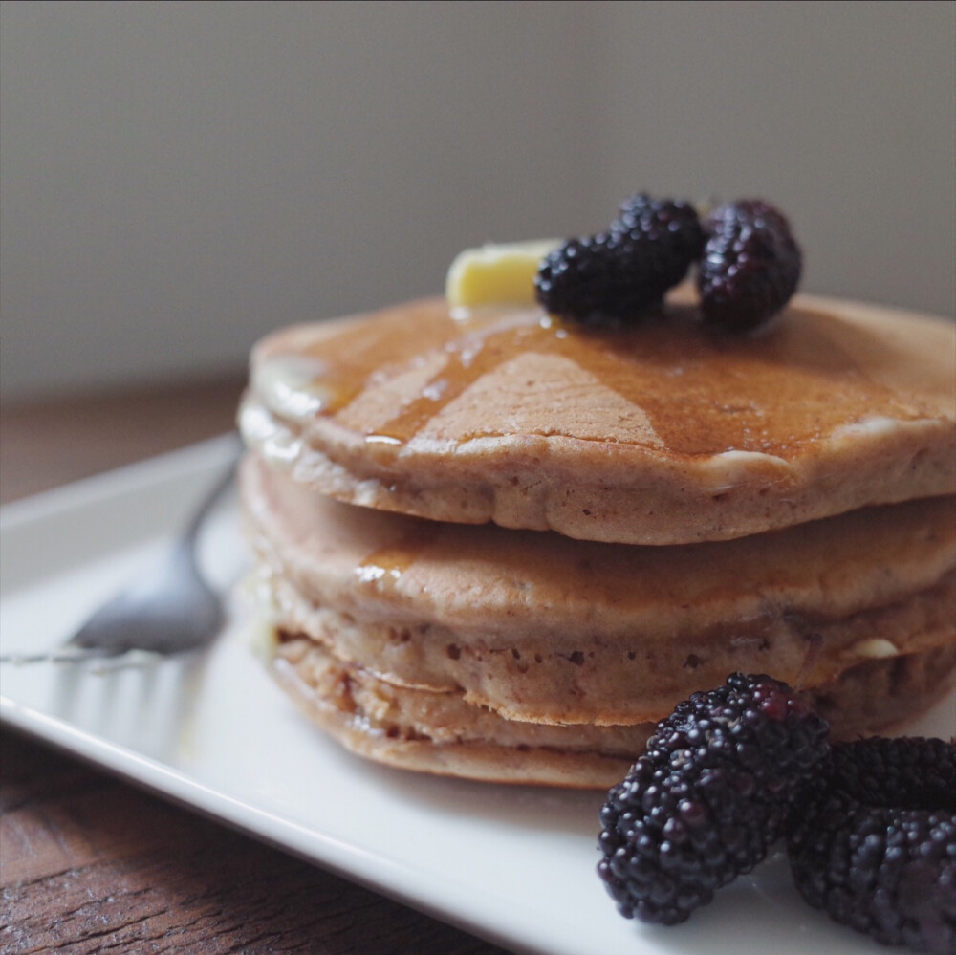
the blackberry at (x=706, y=797) grip opening - 0.018 meters.
the pancake stack major axis length - 0.096 meters.
the blackberry at (x=706, y=797) distance to camera - 0.173 meters.
